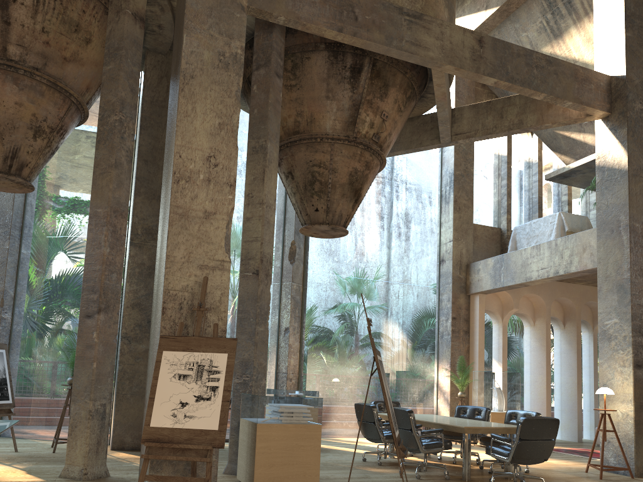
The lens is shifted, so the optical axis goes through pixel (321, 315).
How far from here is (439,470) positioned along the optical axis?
7.89 metres

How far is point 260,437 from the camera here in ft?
19.0

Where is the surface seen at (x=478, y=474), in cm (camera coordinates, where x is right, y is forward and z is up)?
(217, 765, -221)

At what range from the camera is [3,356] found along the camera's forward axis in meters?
8.01

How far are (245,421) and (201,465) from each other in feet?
3.66

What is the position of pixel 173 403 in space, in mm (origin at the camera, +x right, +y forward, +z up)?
(-1245, 4647, -738)

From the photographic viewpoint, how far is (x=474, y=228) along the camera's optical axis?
43.2 feet

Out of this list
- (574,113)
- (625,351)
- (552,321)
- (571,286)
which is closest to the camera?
(625,351)

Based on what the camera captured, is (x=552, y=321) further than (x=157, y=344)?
Yes

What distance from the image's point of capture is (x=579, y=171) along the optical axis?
493 inches

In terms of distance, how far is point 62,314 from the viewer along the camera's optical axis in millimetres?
38897

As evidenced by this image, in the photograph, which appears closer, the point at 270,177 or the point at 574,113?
the point at 270,177

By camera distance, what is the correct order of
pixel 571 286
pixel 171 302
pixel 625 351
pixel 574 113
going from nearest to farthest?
pixel 171 302
pixel 625 351
pixel 574 113
pixel 571 286

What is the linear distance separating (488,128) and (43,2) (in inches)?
281

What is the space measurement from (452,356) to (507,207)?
396 centimetres

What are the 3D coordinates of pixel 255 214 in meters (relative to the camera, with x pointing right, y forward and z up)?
(-0.86, 7.17, 1.32)

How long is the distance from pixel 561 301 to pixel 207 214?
11019 mm

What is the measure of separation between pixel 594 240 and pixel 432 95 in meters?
3.79

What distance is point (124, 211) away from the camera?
6626 millimetres

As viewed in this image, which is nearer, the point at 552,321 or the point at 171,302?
the point at 171,302

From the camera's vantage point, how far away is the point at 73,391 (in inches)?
247

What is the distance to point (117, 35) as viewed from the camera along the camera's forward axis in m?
6.71

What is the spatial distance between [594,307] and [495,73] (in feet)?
27.0
